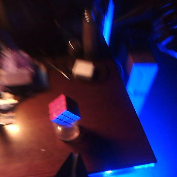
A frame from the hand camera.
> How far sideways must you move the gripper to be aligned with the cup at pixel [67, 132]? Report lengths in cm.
I'd say 6.5 cm to the left.
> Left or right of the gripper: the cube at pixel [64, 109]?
left
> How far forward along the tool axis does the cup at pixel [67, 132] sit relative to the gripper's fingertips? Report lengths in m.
That'd be 0.306 m.
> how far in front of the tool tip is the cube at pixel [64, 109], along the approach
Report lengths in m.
Looks like 0.287 m.
